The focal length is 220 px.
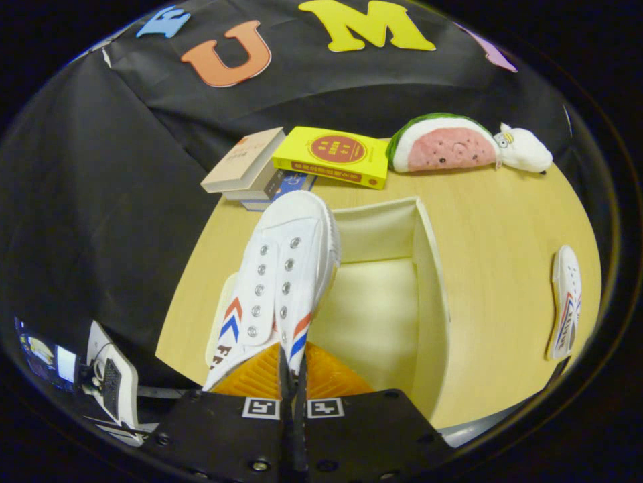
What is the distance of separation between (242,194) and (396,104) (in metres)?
0.589

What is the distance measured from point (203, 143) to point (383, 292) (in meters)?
0.908

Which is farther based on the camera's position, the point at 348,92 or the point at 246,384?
the point at 348,92

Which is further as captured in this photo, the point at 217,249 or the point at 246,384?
the point at 217,249

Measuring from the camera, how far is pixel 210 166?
82.6 centimetres

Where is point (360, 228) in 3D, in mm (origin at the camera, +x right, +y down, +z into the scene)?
(49, -19, 266)

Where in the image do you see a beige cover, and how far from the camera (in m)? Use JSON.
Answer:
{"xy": [246, 164], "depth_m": 0.481}

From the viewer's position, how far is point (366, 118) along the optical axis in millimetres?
602

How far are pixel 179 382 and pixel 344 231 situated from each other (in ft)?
4.063

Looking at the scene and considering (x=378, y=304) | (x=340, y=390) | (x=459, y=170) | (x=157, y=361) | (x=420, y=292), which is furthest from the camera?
(x=157, y=361)

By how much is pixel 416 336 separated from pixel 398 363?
0.050 m

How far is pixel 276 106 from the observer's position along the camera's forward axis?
59.8 cm

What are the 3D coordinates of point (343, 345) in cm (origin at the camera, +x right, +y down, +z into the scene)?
(3.6, 17.2, 28.0)

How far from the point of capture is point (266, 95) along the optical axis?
0.560 m

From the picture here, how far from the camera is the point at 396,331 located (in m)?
0.271

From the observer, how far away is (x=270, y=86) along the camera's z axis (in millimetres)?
529

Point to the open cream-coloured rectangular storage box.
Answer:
[430,282]

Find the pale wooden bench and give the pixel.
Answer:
(508,221)

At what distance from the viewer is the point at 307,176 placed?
50.6 centimetres

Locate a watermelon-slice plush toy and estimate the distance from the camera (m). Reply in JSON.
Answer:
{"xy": [444, 145], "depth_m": 0.366}

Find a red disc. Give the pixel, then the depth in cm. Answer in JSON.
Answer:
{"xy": [333, 155], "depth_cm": 46.5}

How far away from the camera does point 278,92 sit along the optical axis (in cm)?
54.8
